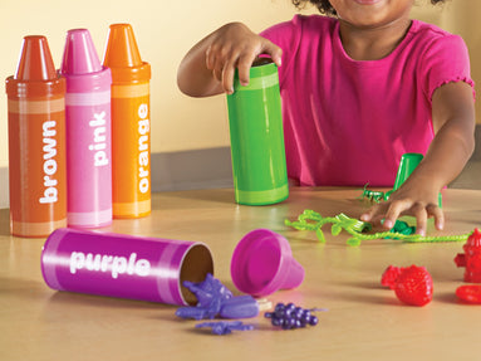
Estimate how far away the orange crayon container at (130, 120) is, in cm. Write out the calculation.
Edge pixels: (125, 23), (136, 218)
True size ≈ 23.4 cm
Apparent size = sqrt((136 - 125)^2 + (218 - 23)^2) = 195 px
Focal length ≈ 2170 px
Depth = focal length * true size / apparent size = 2170 * 23.4 / 195 = 260.4 cm
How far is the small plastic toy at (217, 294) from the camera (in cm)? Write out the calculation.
Edge pixels: (175, 312), (259, 311)
True size ≈ 8.8 cm
Apparent size = sqrt((259 - 175)^2 + (312 - 311)^2) = 84 px
Depth = focal length * true size / apparent size = 2170 * 8.8 / 84 = 227.3 cm
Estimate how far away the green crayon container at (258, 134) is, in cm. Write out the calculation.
Edge pixels: (251, 66), (263, 206)
True size ≈ 17.1 cm
Apparent size = sqrt((263 - 251)^2 + (206 - 66)^2) = 141 px
Depth = focal length * true size / apparent size = 2170 * 17.1 / 141 = 263.2 cm
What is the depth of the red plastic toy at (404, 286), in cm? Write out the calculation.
Edge pixels: (381, 284), (433, 284)
True size ≈ 5.4 cm
Apparent size = 433 - 381 = 52 px
Depth = focal length * true size / apparent size = 2170 * 5.4 / 52 = 225.3 cm
